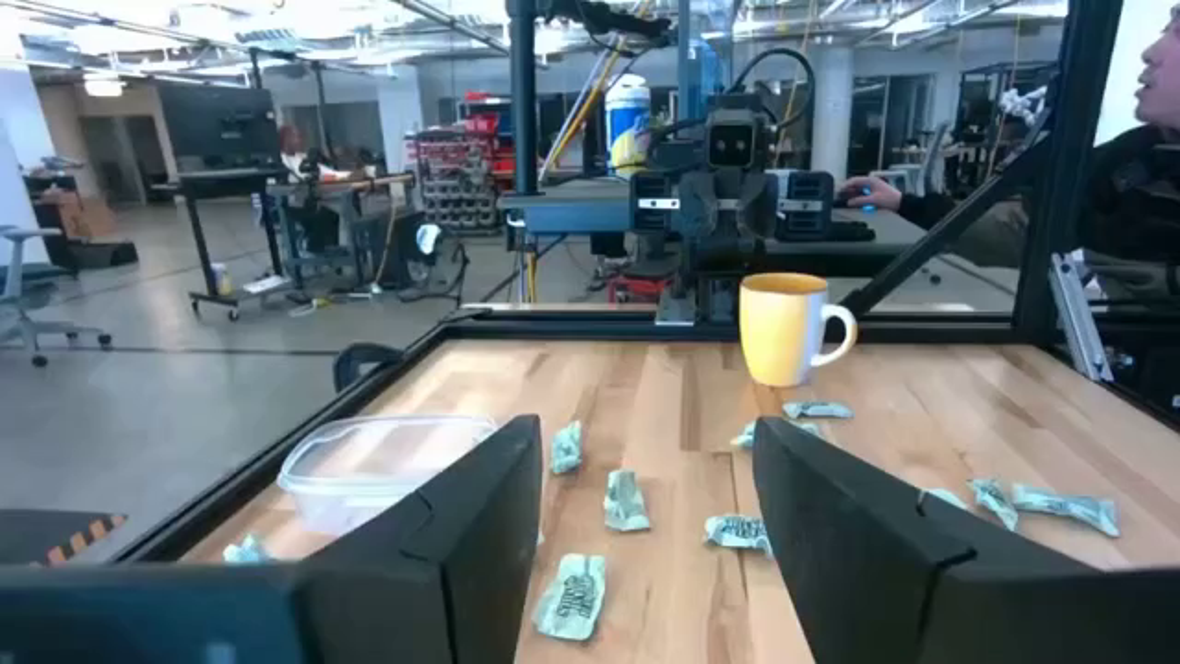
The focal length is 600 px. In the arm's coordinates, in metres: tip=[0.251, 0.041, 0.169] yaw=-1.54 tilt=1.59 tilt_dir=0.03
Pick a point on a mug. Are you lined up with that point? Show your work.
Mug: pixel (790, 329)
Where the gripper would land if it went straight down: below the picture
Gap right in the picture: about 0.139 m
Gap up in the picture: about 0.353 m
Picture right, in the arm's axes = (cos(yaw), sin(yaw)) = (cos(-1.54), sin(-1.54)) = (0.031, -1.000)
Picture up, in the arm's axes = (-sin(yaw), cos(yaw)) = (1.000, 0.031)
Move = gap right * picture right + gap up * picture up = 0.139 * (0.031, -1.000) + 0.353 * (1.000, 0.031) = (0.357, -0.128) m
New position = tip + move = (0.251, 0.041) + (0.357, -0.128) = (0.608, -0.087) m
Distance to move = sqrt(0.357^2 + (-0.128)^2) = 0.379 m
Lined up (within 0.02 m)? 0.379 >= 0.02, so no
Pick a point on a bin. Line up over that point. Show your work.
Bin: pixel (378, 462)
Where the gripper would land if it went straight down: below the picture
Gap right in the picture: about -0.162 m
Gap up in the picture: about 0.256 m
Picture right, in the arm's axes = (cos(yaw), sin(yaw)) = (cos(-1.54), sin(-1.54)) = (0.031, -1.000)
Picture up, in the arm's axes = (-sin(yaw), cos(yaw)) = (1.000, 0.031)
Move = gap right * picture right + gap up * picture up = -0.162 * (0.031, -1.000) + 0.256 * (1.000, 0.031) = (0.251, 0.170) m
New position = tip + move = (0.251, 0.041) + (0.251, 0.170) = (0.502, 0.211) m
Distance to move = sqrt(0.251^2 + 0.170^2) = 0.303 m
Lined up to begin with (within 0.02 m)? 0.303 >= 0.02, so no
